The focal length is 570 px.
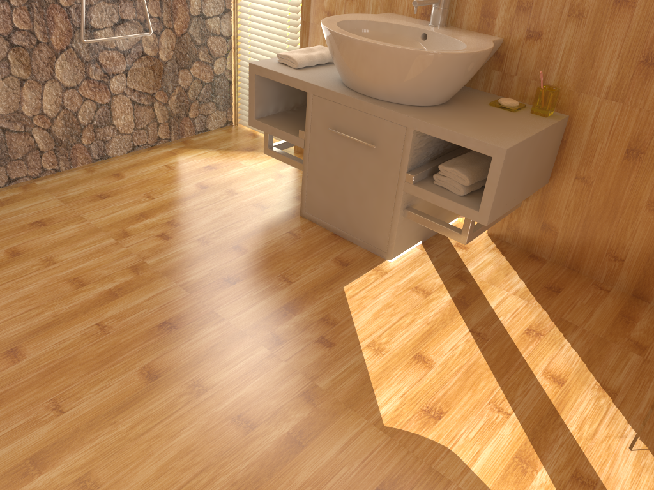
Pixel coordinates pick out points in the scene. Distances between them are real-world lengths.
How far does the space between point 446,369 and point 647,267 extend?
902mm

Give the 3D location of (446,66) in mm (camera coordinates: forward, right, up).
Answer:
(1824, 386, 575)

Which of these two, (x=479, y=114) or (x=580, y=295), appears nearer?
(x=479, y=114)

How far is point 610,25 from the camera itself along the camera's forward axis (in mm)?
1828

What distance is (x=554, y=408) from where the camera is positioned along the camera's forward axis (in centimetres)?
159

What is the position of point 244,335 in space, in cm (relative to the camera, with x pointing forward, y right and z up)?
(174, -25, -28)

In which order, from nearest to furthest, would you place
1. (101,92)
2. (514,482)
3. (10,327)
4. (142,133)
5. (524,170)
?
(514,482) → (10,327) → (524,170) → (101,92) → (142,133)

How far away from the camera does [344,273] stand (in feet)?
6.79

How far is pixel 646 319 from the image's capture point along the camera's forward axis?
198 centimetres

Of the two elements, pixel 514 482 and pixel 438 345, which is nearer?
pixel 514 482

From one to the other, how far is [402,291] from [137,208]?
1159 mm

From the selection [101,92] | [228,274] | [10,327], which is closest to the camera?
[10,327]

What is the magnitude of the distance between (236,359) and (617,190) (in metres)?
1.43

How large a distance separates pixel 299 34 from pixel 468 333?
5.54 ft

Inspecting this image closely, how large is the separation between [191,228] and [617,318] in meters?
1.61

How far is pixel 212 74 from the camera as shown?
2.97 m

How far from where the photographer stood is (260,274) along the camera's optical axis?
6.64 feet

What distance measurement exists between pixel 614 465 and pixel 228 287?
1.25 m

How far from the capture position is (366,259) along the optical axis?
216cm

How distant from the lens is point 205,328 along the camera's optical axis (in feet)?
5.76

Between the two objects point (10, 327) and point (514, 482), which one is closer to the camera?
point (514, 482)

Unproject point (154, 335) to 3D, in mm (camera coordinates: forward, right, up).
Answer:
(1713, -521, -273)

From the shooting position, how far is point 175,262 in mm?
2045
